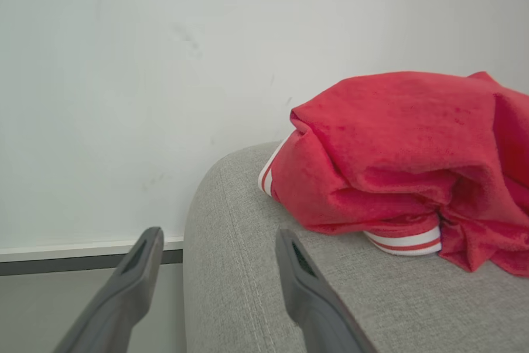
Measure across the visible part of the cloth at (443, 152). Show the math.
Real span ≈ 10.0 cm
Edges: (420, 254), (461, 77)
Apparent span = √((461 - 420)² + (254 - 77)²) = 182 px
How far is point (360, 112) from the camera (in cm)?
16.6
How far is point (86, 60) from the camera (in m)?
0.375
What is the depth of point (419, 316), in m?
0.149
